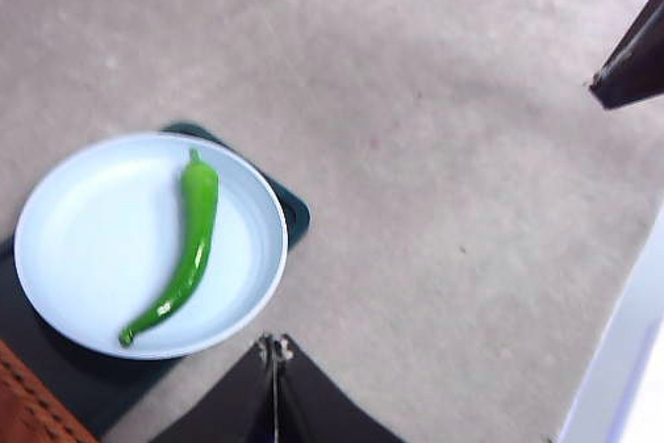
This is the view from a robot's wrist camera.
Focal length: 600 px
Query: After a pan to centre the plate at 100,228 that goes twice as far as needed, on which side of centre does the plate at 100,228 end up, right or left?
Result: right
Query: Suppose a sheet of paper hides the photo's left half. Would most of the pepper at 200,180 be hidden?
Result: yes
